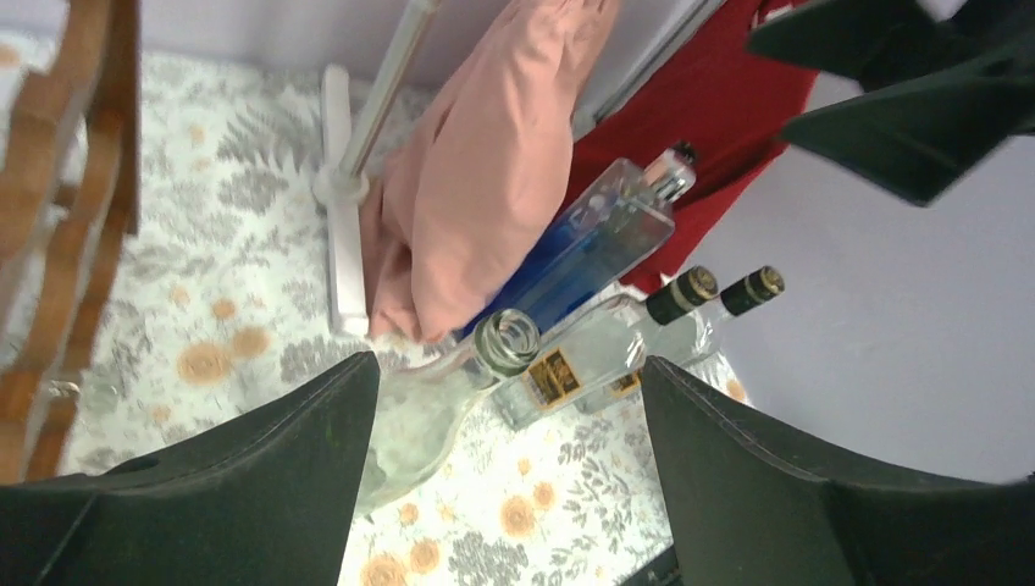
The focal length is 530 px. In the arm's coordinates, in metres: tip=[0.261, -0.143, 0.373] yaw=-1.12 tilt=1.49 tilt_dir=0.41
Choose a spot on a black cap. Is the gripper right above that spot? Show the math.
Black cap: pixel (691, 289)
Going straight down, the gripper lands at: (275, 550)
Gap right in the picture ≈ 0.216 m
Gap up in the picture ≈ 0.169 m
Picture right, in the arm's axes = (cos(yaw), sin(yaw)) = (cos(-1.12), sin(-1.12)) = (0.436, -0.900)
Picture up, in the arm's axes = (-sin(yaw), cos(yaw)) = (0.900, 0.436)
Move = gap right * picture right + gap up * picture up = 0.216 * (0.436, -0.900) + 0.169 * (0.900, 0.436) = (0.246, -0.121) m
Target = tip + move = (0.261, -0.143) + (0.246, -0.121) = (0.507, -0.264) m
Distance to move = sqrt(0.246^2 + (-0.121)^2) = 0.274 m
Lined up (within 0.02 m)? 0.274 >= 0.02, so no
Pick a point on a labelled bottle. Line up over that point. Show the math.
Labelled bottle: pixel (598, 348)
Going straight down, the gripper lands at: (275, 550)
Gap right in the picture ≈ 0.198 m
Gap up in the picture ≈ 0.157 m
Picture right, in the arm's axes = (cos(yaw), sin(yaw)) = (cos(-1.12), sin(-1.12)) = (0.436, -0.900)
Picture up, in the arm's axes = (-sin(yaw), cos(yaw)) = (0.900, 0.436)
Move = gap right * picture right + gap up * picture up = 0.198 * (0.436, -0.900) + 0.157 * (0.900, 0.436) = (0.228, -0.110) m
Target = tip + move = (0.261, -0.143) + (0.228, -0.110) = (0.489, -0.253) m
Distance to move = sqrt(0.228^2 + (-0.110)^2) = 0.253 m
Lined up before moving (within 0.02 m)? 0.253 >= 0.02, so no
